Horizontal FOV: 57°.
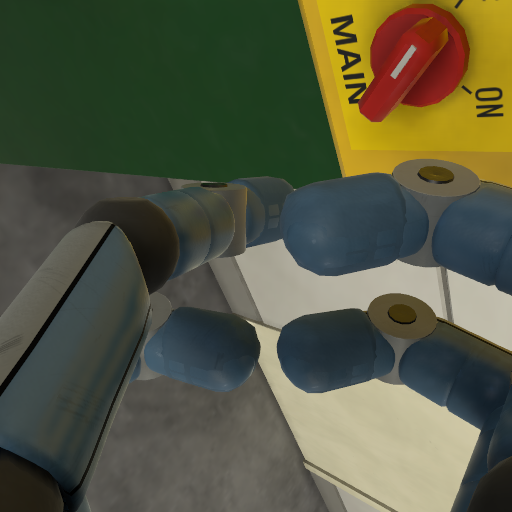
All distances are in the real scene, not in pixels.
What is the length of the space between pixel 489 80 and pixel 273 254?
111.5 centimetres

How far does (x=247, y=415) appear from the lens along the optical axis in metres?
1.84

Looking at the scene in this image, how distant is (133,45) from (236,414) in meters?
1.59

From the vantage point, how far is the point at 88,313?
2.41 inches

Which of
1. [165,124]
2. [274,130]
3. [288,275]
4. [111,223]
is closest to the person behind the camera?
[111,223]

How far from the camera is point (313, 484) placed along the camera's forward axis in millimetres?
2305

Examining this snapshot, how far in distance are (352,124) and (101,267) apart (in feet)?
0.61

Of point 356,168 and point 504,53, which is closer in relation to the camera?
point 504,53

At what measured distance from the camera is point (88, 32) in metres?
0.43

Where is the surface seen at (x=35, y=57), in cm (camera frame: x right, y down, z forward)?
(-24.3, -21.9, 52.1)

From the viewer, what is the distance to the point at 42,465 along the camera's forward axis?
0.156 feet

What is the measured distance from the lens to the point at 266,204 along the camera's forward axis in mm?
120

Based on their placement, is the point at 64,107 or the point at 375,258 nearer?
the point at 375,258

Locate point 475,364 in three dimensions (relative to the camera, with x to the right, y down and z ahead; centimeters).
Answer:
(4.6, 2.3, 10.0)

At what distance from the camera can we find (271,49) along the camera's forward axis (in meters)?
0.32

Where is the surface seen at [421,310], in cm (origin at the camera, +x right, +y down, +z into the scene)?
(4.0, 1.3, 11.4)

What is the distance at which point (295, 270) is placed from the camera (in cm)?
127.0

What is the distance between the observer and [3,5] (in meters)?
0.49

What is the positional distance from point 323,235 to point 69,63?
49.1 centimetres

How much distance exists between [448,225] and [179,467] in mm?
1722

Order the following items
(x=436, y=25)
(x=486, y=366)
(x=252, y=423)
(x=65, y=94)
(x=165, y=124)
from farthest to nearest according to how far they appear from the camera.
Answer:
1. (x=252, y=423)
2. (x=65, y=94)
3. (x=165, y=124)
4. (x=436, y=25)
5. (x=486, y=366)

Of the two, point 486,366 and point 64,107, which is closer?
point 486,366

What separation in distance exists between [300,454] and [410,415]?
0.96 meters
